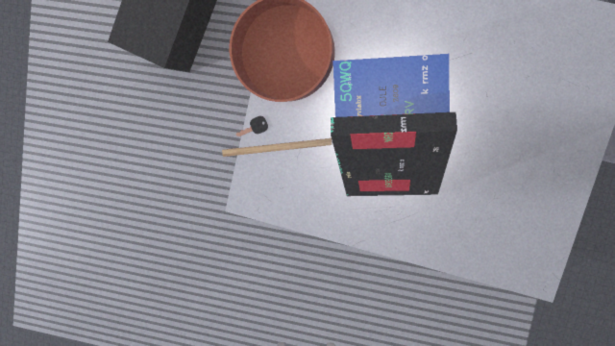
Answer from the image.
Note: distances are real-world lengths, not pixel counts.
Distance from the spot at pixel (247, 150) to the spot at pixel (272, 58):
12.4 centimetres
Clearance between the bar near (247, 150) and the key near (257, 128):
1.5 centimetres
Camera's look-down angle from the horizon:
78 deg
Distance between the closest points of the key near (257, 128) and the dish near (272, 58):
2.6 centimetres
